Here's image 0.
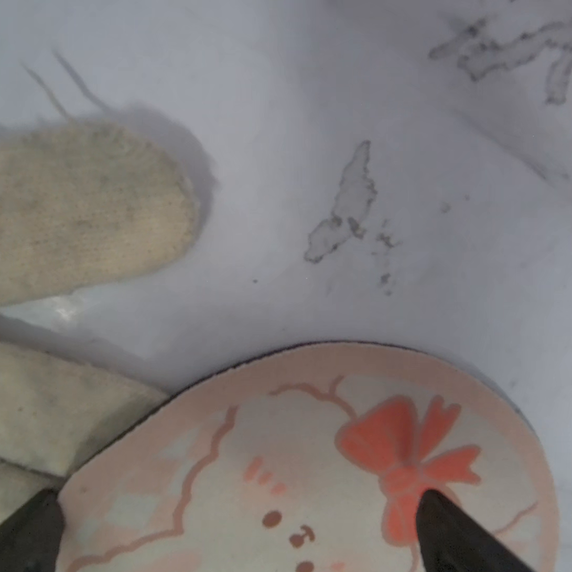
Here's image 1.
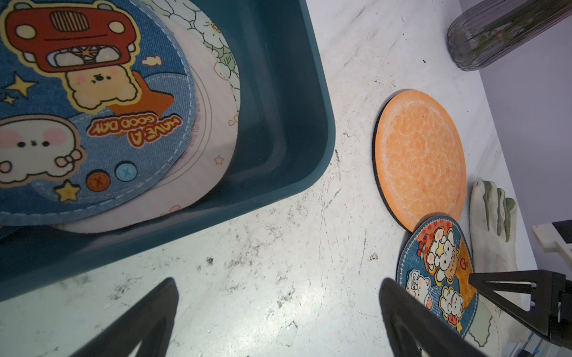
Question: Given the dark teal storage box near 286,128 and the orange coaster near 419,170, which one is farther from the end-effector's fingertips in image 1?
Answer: the orange coaster

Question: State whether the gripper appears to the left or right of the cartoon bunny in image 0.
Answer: left

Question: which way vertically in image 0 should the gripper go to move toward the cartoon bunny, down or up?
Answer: down

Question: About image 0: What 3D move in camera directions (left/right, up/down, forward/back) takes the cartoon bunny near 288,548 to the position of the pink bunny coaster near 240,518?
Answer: left 1.5 cm, up 1.1 cm and back 0.5 cm

